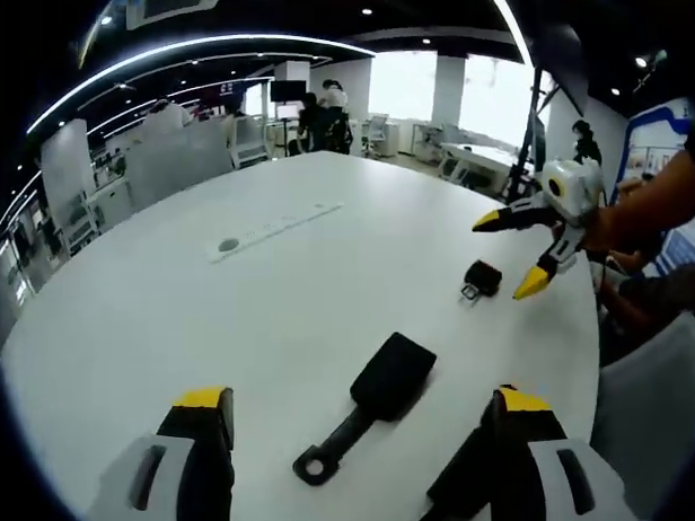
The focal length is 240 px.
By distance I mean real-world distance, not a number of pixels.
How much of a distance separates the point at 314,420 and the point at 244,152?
2648 mm

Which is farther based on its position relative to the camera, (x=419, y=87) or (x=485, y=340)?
(x=419, y=87)

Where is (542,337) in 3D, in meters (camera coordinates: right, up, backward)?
(0.258, -0.099, -0.227)

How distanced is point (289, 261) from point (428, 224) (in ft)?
0.909

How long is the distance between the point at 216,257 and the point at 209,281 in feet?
0.201

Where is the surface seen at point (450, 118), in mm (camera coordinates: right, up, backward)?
(1909, 2747, -3667)

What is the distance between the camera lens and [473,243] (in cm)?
40.7

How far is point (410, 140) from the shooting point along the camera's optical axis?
13.920ft

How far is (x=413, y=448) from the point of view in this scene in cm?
14.7

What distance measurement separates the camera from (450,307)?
0.912ft

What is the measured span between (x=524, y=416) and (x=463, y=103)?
4954 mm

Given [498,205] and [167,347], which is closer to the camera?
[167,347]

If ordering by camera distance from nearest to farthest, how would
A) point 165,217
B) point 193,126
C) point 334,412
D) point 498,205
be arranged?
point 334,412 → point 165,217 → point 498,205 → point 193,126

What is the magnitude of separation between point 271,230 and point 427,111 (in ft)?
15.949

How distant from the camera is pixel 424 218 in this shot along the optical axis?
0.478 m

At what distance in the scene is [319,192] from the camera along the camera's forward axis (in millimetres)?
586

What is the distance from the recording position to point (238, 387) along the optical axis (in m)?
0.189

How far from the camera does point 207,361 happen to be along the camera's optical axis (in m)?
0.208

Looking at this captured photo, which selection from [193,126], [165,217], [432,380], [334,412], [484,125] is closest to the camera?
[334,412]

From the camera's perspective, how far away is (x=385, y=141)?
3986 millimetres

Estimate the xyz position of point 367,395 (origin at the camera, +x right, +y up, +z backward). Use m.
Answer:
(0.015, -0.110, -0.172)

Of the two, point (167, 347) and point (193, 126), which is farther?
point (193, 126)

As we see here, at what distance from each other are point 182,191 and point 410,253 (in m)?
0.831
